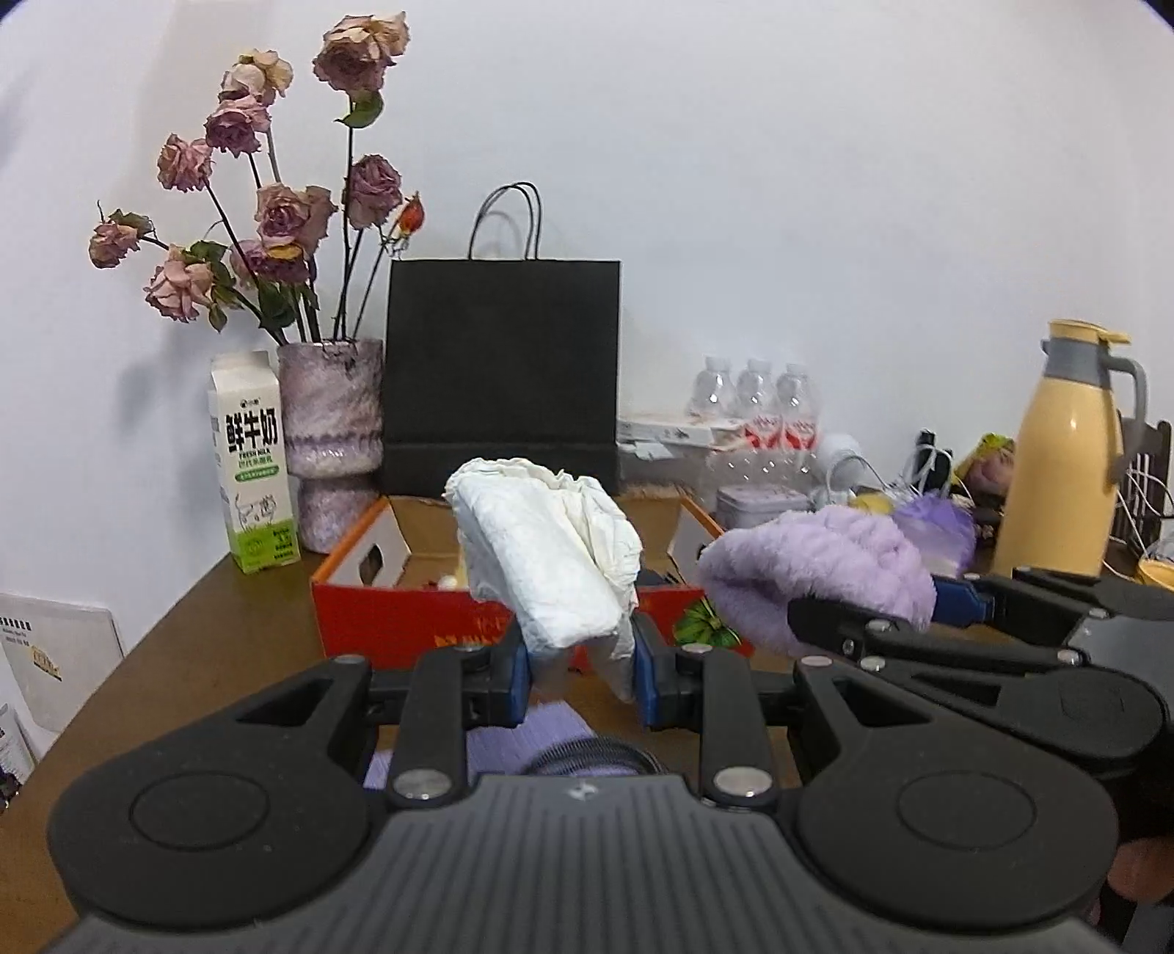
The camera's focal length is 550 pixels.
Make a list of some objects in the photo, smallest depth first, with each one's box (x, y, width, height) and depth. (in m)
1. purple cloth: [699, 506, 237, 149], 0.205 m
2. dried pink rose: [205, 95, 65, 62], 0.319 m
3. red cardboard box: [312, 492, 409, 177], 0.348 m
4. dried pink rose: [157, 134, 56, 58], 0.367 m
5. dried pink rose: [143, 246, 71, 77], 0.373 m
6. dried pink rose: [255, 183, 82, 75], 0.389 m
7. dried pink rose: [229, 239, 81, 47], 0.407 m
8. dried pink rose: [347, 155, 56, 74], 0.423 m
9. milk carton: [208, 351, 92, 222], 0.481 m
10. purple plastic bag: [892, 495, 84, 82], 0.522 m
11. stone flower vase: [277, 341, 107, 212], 0.526 m
12. black paper bag: [381, 258, 240, 240], 0.560 m
13. clear plastic bottle: [687, 357, 51, 63], 0.698 m
14. clear plastic bottle: [777, 364, 43, 91], 0.711 m
15. clear plastic bottle: [737, 359, 44, 90], 0.714 m

